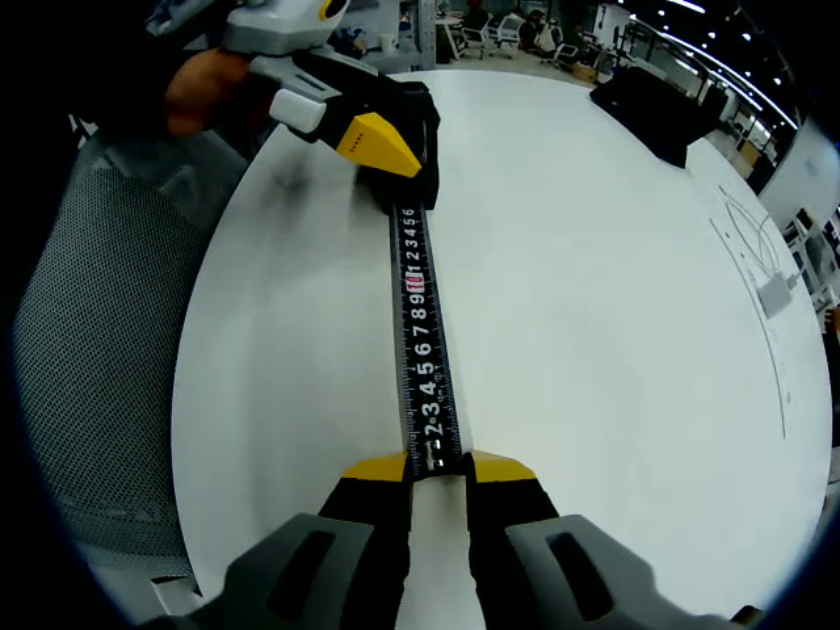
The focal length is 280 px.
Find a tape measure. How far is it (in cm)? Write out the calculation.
Location: (424, 377)
Endpoints: (396, 344), (444, 337)
Size in pixels = sqrt((444 - 396)**2 + (344 - 337)**2) = 49 px
True size ~ 2.4 cm
Depth = focal length * true size / size in pixels = 280 * 2.4 / 49 = 13.7 cm
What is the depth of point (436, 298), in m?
0.149
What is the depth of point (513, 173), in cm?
21.3
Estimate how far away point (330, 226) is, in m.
0.191
